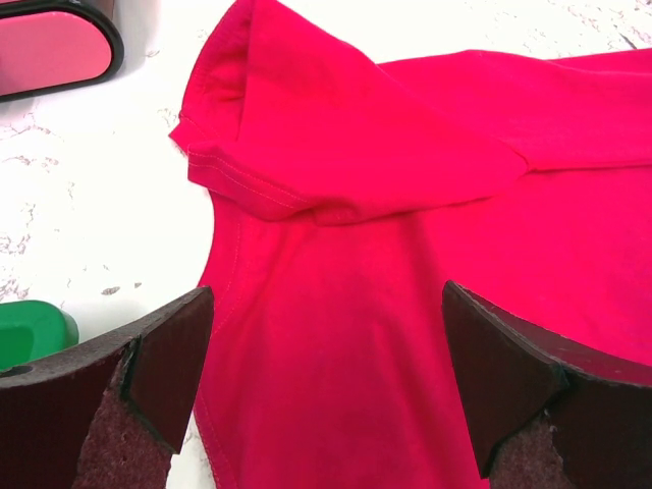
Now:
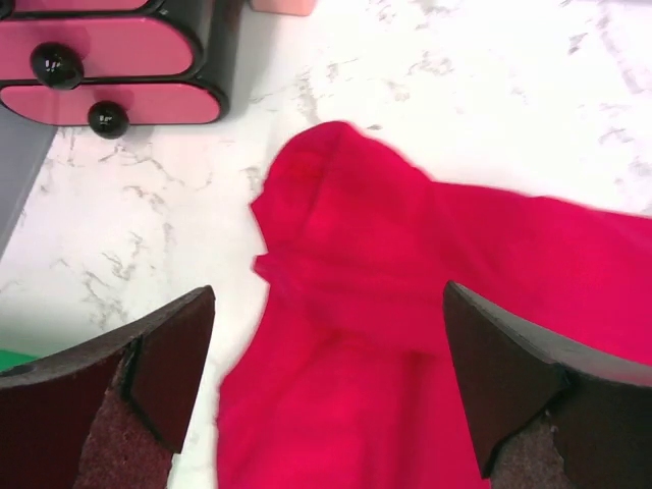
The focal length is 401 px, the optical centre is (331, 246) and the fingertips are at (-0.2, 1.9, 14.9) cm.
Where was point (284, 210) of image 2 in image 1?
[211, 114]
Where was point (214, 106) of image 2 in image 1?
[105, 48]
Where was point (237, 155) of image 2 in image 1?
[143, 101]
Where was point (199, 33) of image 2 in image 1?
out of view
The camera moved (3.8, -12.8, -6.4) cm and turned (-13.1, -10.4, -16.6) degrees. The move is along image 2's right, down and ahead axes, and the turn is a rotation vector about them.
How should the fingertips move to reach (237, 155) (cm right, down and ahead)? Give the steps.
Same point in image 1: (143, 101)
Lens distortion: small
Without the rotation = (143, 101) rotated by (13.1, 10.4, 16.6) degrees = (272, -43)
Parallax in y = -43 - 155 = -198 px
Pixels from centre = -43 - 246 = -289 px
Depth = (focal length * move down - pixels from centre * move ahead) / parallax = (401 * (-12.8) - (-289) * (-6.4)) / (-198) = (-5132.8 - 1849.6) / (-198) = -6982.4 / (-198) = 35.3 cm
Right of the camera = (x - centre x) * depth / focal length = (237 - 331) * 35.3 / 401 = -8.3 cm
Down from the camera = (y - centre y) * depth / focal length = (155 - 246) * 35.3 / 401 = -8.0 cm
Offset = (right, down, depth) - fingertips = (-8.3, -8.0, 35.3) - (-0.2, 1.9, 14.9) = (-8.1, -9.9, 20.4) cm
Between the fingers? no
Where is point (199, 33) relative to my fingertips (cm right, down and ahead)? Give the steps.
Same point in image 1: out of view, so can't triangulate
Depth: about 26.9 cm
Right of the camera: about -9.0 cm
Down from the camera: about -14.5 cm
Offset = (right, down, depth) - fingertips = (-9.0, -14.5, 26.9) - (-0.2, 1.9, 14.9) = (-8.8, -16.4, 12.0) cm
Between the fingers? no
